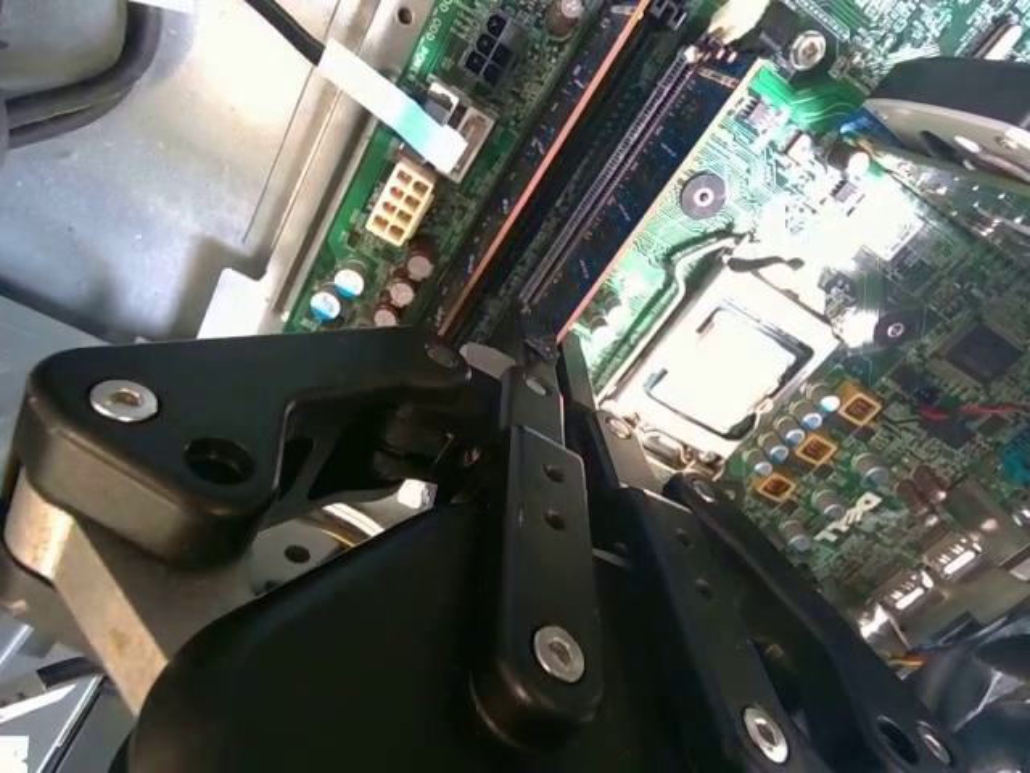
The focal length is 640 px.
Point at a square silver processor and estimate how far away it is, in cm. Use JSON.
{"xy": [720, 363], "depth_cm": 18.9}
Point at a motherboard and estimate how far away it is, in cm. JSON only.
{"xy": [684, 189], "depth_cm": 16.5}
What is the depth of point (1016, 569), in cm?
19.7
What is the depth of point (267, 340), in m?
0.09
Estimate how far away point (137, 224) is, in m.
0.18
